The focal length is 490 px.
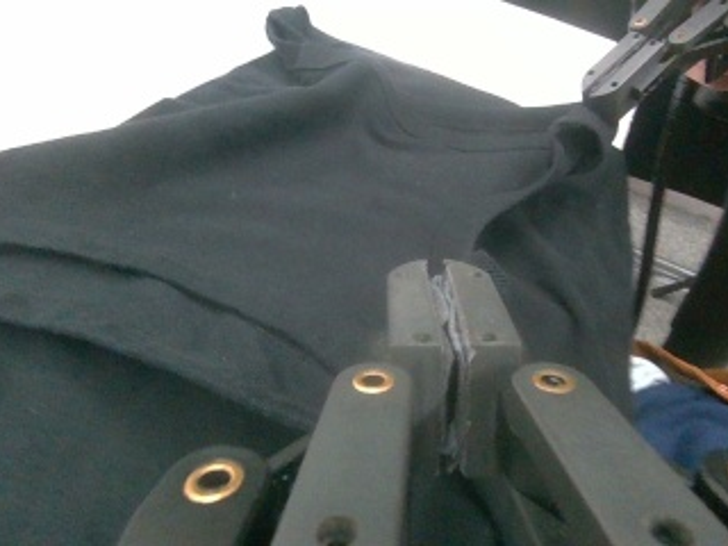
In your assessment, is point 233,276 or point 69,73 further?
point 69,73

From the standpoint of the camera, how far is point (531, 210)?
0.243 m

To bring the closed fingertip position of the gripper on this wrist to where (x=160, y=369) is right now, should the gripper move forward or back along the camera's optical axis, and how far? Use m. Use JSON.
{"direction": "forward", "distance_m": 0.057}

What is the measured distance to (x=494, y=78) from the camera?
36.7cm

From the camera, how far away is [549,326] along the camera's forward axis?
0.668 feet

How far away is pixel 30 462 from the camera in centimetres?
13.3

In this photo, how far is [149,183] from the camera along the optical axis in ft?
0.723

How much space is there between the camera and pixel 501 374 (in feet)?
0.255

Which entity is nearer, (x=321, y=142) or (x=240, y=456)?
(x=240, y=456)

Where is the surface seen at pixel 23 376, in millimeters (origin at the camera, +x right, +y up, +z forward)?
(-108, -33, 161)

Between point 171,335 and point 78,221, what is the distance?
71mm

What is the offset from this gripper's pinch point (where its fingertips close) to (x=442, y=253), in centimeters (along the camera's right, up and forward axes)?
(1.9, 1.5, 10.7)

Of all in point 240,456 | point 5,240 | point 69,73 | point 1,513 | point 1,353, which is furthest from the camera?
point 69,73

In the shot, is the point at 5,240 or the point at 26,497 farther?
the point at 5,240

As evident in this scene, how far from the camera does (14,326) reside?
0.175 metres

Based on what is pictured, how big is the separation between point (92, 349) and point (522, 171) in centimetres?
21.6

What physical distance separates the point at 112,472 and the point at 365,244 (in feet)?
0.411

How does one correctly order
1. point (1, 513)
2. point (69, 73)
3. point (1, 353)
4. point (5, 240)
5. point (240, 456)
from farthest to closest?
point (69, 73) > point (5, 240) > point (1, 353) > point (1, 513) > point (240, 456)

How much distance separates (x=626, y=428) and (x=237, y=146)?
0.215m

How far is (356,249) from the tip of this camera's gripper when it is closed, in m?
0.104

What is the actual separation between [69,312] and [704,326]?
492 mm

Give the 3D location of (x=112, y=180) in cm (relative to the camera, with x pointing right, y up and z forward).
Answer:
(-10.8, 4.0, 21.6)

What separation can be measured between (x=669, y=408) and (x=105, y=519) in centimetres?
29.4

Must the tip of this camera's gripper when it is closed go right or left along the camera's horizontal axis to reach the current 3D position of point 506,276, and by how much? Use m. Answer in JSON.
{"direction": "right", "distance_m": 0.048}

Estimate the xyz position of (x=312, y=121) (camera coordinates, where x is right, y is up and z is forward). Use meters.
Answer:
(-0.026, 0.079, 0.258)

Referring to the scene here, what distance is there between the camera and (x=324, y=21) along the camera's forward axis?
39.2 centimetres

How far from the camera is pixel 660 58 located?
0.736 ft
